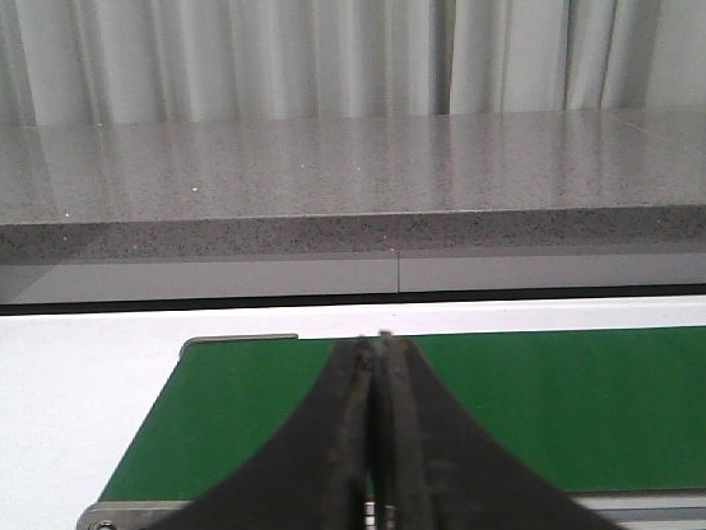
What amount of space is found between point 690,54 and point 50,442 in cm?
113.3

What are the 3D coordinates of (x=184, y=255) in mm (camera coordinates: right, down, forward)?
(-167, -10, 626)

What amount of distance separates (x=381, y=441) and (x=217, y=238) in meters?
0.536

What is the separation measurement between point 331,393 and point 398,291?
54.9 cm

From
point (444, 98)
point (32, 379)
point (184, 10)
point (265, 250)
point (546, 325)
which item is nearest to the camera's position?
point (32, 379)

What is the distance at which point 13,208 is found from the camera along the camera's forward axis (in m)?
0.659

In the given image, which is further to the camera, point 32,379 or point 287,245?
point 287,245

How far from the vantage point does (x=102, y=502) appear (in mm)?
297

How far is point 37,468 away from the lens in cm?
43.1

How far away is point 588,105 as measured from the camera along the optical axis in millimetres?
1139

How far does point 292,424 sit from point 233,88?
3.669 ft

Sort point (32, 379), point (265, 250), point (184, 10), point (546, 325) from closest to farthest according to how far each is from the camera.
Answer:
point (32, 379) → point (546, 325) → point (265, 250) → point (184, 10)

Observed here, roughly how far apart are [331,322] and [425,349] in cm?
20.5

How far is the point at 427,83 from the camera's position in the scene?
1.123 meters

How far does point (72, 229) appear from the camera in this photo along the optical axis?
2.031ft

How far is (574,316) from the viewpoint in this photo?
59.4 cm

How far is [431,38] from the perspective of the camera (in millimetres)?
1076

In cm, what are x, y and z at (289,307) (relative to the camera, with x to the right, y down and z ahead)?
(-6.4, 4.3, 64.1)

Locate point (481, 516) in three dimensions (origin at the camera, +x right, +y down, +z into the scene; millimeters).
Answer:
(13, 25, 64)

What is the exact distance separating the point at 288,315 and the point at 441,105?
0.668 metres

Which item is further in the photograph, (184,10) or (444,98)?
(444,98)

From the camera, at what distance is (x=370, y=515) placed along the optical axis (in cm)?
10.2

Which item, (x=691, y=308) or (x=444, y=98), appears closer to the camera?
(x=691, y=308)
